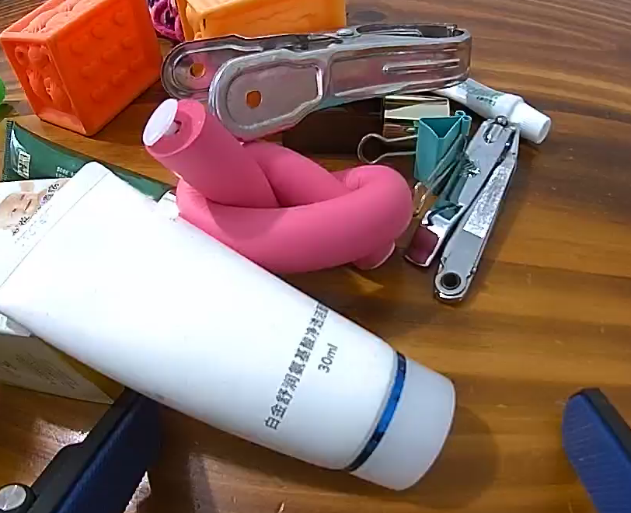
Give the depth of the small white tube located at <505, 103> relative to the camera. Measure in cm. Return JSON.
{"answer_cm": 16.1}
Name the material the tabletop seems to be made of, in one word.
Wood
how far between the small white tube located at <505, 103> and the nail clipper located at <482, 212>
Measure in cm. Return JSON.
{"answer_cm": 5.3}
How far is the nail clipper located at <482, 212> from where the picture was taken? Measure in cm. Return JSON.
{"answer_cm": 13.9}
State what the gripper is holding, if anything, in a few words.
Nothing, it's empty
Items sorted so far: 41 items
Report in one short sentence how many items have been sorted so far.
So far, 41 items have been sorted.
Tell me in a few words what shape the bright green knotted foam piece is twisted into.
It's pink, twisted into a knot
